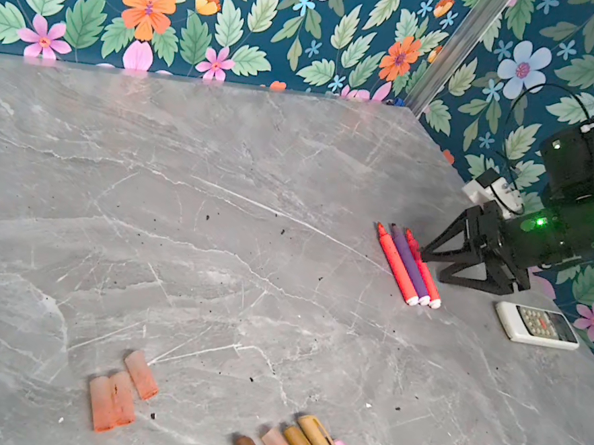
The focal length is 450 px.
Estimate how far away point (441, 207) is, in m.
0.747
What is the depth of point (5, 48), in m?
0.545
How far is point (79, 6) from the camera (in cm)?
54.4
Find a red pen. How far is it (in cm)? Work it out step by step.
Location: (415, 248)
Endpoints: (410, 229), (437, 308)
Apparent size = √((437 - 410)² + (308 - 229)²) = 83 px
Actual size ≈ 12.1 cm
Distance from the camera = focal length × actual size / apparent size = 450 × 12.1 / 83 = 65.6 cm
